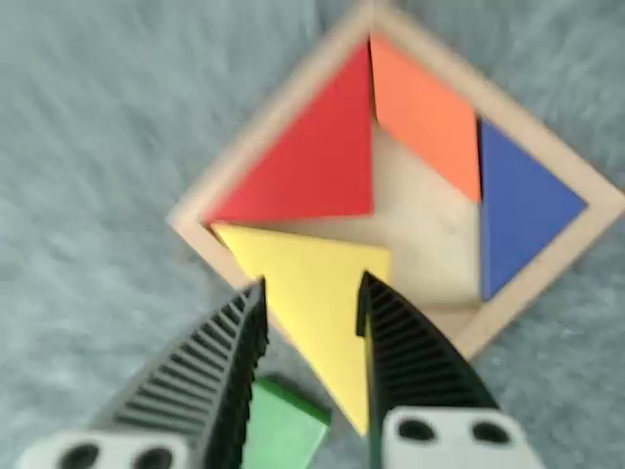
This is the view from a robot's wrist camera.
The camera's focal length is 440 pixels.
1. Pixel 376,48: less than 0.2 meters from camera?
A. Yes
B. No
A
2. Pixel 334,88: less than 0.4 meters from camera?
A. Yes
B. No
A
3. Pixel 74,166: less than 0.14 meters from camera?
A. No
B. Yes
A
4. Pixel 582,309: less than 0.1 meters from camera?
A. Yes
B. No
B
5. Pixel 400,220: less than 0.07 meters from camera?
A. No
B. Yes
A
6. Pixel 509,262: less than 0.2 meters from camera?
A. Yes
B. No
A
